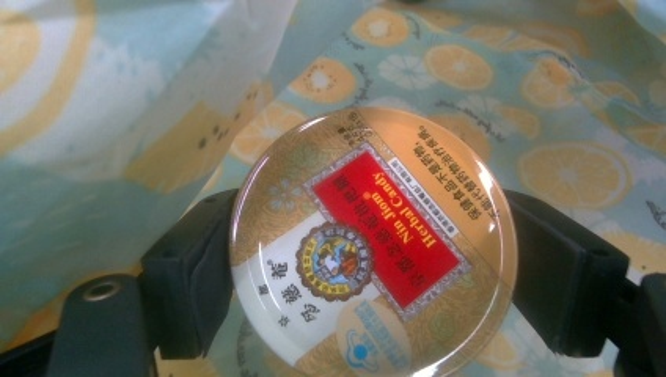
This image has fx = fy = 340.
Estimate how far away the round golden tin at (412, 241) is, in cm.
7.2
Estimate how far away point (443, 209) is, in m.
0.074
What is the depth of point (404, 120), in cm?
8.0
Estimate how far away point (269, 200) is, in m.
0.074
